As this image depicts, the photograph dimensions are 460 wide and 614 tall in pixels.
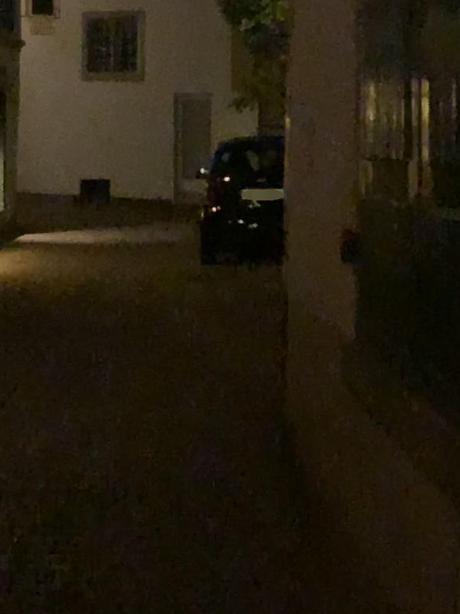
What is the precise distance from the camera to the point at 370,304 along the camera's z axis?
141 inches

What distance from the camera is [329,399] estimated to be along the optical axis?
4.55 meters

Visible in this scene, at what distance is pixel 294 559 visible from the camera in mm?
4637

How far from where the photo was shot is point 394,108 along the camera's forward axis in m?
3.30
